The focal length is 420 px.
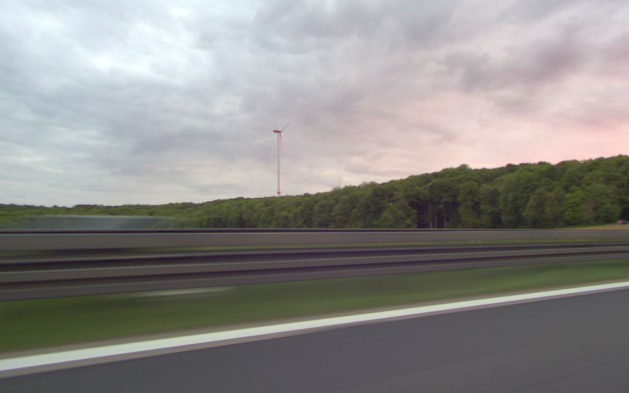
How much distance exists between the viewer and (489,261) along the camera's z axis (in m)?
8.62

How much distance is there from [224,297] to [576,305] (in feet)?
19.2

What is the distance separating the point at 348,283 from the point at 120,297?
380 cm

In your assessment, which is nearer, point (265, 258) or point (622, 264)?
point (265, 258)

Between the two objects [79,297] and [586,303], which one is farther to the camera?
[586,303]

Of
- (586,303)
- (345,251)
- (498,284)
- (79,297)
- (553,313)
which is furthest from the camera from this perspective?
(345,251)

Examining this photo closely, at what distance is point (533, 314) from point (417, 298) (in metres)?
1.84

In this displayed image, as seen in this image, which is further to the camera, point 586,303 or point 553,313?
point 586,303

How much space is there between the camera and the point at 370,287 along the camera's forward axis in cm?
754

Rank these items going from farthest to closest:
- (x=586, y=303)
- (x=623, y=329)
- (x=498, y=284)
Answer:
1. (x=498, y=284)
2. (x=586, y=303)
3. (x=623, y=329)

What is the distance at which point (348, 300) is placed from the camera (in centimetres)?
670

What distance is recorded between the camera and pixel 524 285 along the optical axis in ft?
27.9

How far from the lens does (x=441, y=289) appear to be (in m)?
7.90

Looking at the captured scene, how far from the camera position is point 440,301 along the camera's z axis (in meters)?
7.14

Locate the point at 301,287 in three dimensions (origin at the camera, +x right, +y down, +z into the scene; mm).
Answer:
(-219, 1534, 7426)

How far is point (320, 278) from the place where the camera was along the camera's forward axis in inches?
265

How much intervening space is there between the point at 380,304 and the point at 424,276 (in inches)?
113

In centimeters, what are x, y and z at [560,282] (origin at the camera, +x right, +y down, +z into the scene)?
(547, 183, 907)

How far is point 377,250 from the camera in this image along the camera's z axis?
10.2 metres

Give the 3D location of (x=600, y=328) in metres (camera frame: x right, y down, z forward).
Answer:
(3.94, 1.75, 5.56)

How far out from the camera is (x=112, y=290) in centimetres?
534

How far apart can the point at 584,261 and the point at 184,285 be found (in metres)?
10.5

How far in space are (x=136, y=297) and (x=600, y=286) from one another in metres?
9.28
